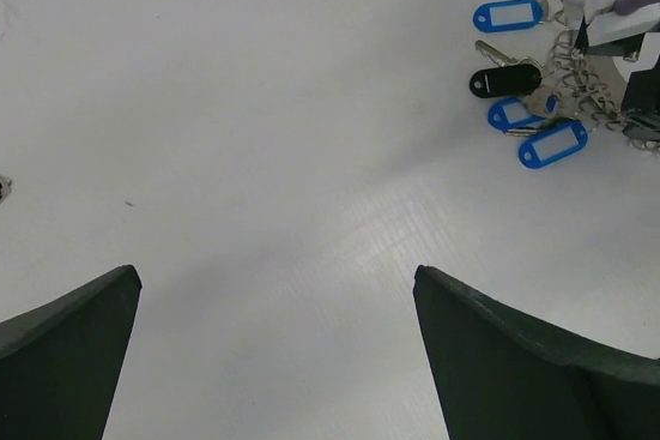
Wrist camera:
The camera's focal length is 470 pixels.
Prompt: Tell me the distance between the camera and the black-tagged key at [512, 80].
Response: approx. 13.2 inches

Prompt: What's the real length of the blue tag at [514, 14], longest dimension?
Response: approx. 2.0 inches

Prompt: How far does the camera sit from the blue tag at [514, 14]?
Response: approx. 13.6 inches

